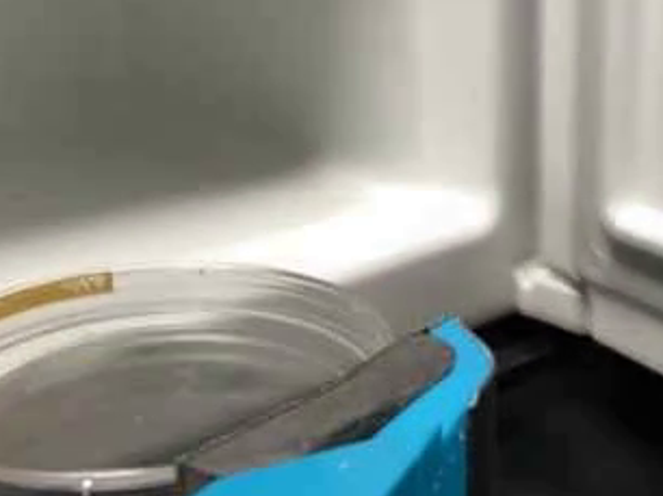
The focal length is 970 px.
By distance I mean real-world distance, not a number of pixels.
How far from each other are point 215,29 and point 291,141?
65 mm

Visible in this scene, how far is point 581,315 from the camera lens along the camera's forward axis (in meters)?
0.301

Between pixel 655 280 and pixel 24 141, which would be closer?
pixel 655 280

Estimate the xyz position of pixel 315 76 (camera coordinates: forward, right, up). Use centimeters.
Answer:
(36.3, -0.6, 6.3)

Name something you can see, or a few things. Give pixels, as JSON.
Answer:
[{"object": "clear round petri dish", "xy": [120, 393]}]

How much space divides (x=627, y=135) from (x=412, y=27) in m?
0.084

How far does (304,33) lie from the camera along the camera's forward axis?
1.187ft

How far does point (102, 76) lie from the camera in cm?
48.8

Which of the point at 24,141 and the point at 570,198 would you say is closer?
the point at 570,198

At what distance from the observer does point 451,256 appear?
0.981 feet

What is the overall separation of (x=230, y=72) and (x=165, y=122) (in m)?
0.054

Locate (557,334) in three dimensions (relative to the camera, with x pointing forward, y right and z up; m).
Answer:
(0.321, 0.076, -0.029)

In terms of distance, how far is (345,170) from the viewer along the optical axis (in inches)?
14.01

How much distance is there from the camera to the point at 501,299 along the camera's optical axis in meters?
0.317

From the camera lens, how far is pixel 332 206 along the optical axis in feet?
1.074

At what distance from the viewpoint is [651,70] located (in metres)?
0.250

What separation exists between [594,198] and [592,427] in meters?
0.082
